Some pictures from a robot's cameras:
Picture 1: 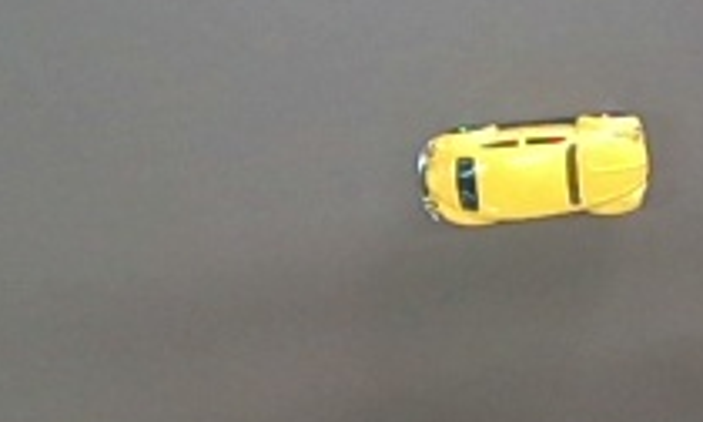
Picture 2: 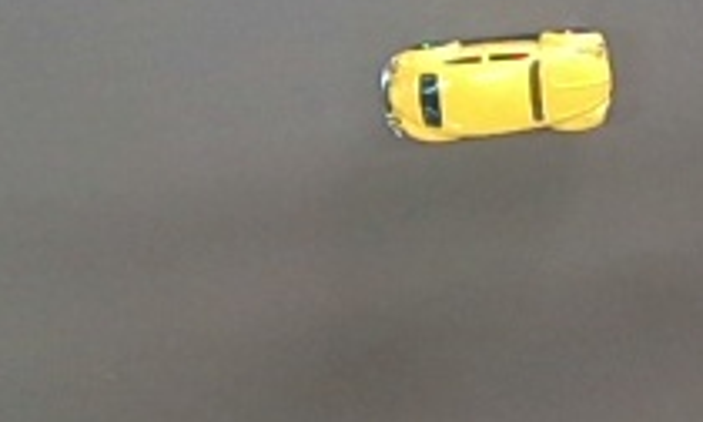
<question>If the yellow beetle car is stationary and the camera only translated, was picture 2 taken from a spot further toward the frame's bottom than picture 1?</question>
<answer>Yes.</answer>
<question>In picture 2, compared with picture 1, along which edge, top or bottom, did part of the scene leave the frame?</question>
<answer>Top.</answer>
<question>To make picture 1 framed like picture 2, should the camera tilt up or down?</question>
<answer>Down.</answer>
